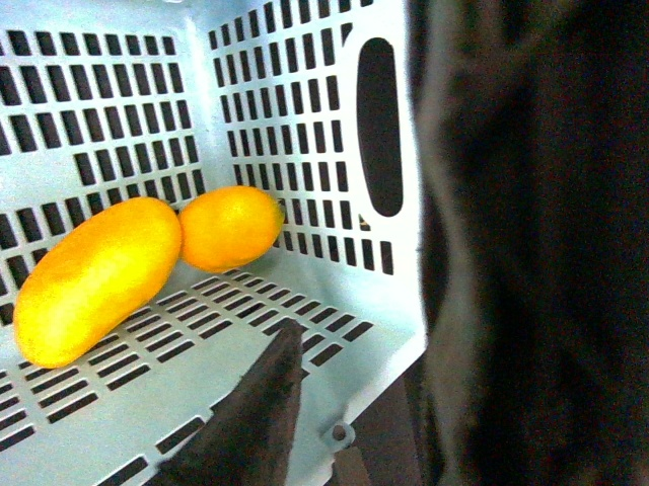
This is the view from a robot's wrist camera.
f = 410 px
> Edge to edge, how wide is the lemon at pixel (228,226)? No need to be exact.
3 inches
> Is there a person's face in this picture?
No, there isn't.
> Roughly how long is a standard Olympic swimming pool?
50 metres
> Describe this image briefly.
Two yellow-orange, fruit-like objects lie in a pale plastic basket with rectangular holes, with blurry dark shapes close to the camera.
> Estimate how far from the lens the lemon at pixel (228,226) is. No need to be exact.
12 inches
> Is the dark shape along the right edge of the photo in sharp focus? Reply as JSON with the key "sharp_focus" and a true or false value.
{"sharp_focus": false}
